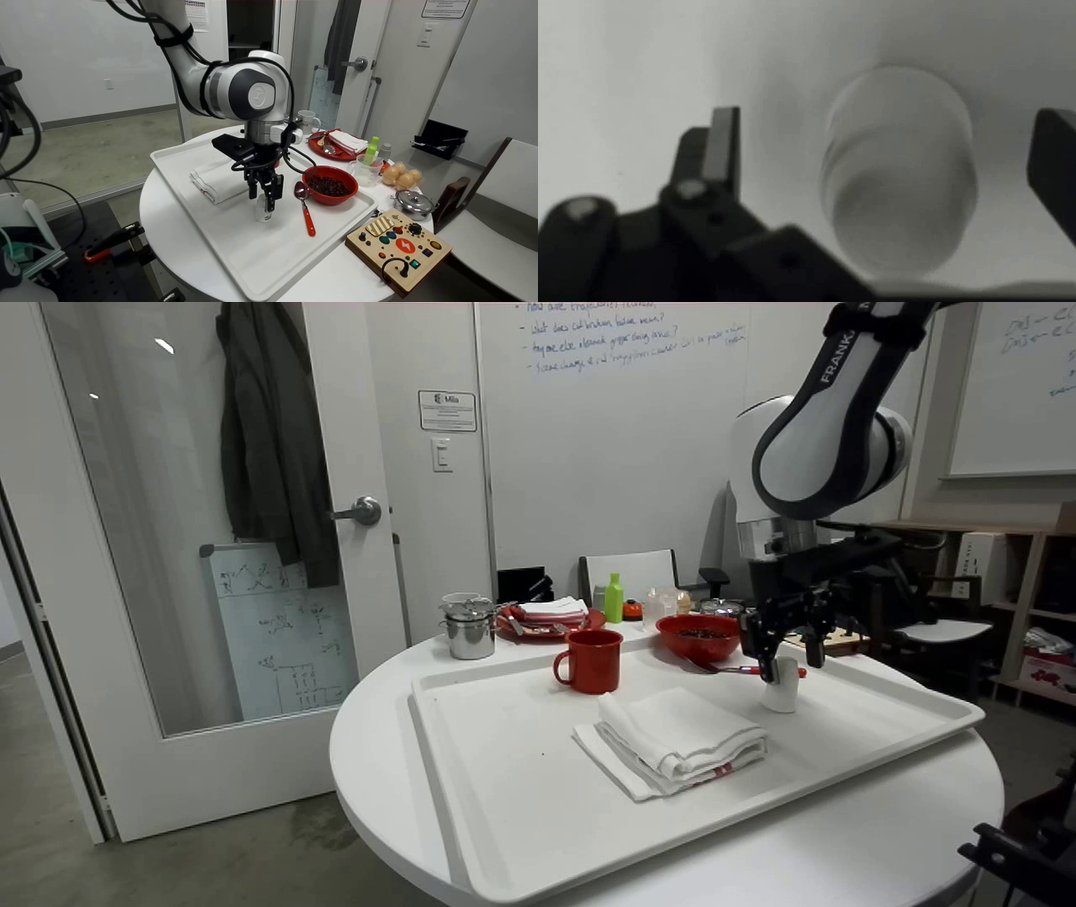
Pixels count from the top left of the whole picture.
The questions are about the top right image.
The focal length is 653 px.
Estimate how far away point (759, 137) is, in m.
0.223
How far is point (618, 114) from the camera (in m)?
0.232
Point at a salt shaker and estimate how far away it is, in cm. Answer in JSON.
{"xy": [901, 179], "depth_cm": 13.3}
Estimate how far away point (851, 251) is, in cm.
13.9
